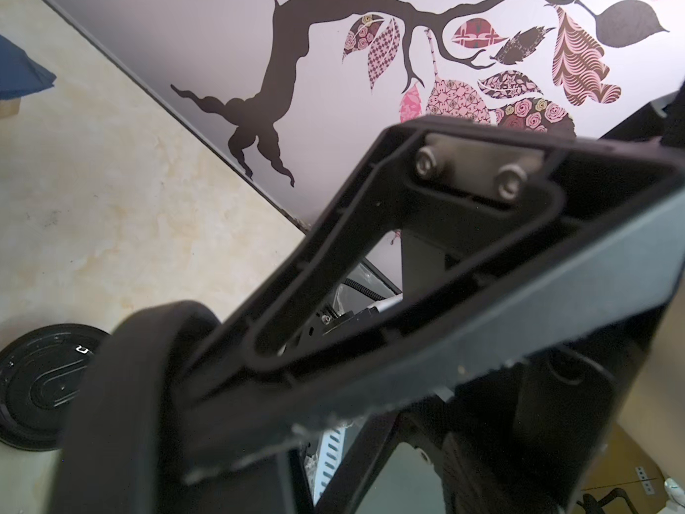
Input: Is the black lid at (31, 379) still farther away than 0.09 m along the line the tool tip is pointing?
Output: Yes
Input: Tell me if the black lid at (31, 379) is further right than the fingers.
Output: No
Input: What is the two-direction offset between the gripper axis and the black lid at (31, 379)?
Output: Left: 0.261 m, down: 0.104 m
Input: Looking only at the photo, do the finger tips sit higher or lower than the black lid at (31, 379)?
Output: Lower
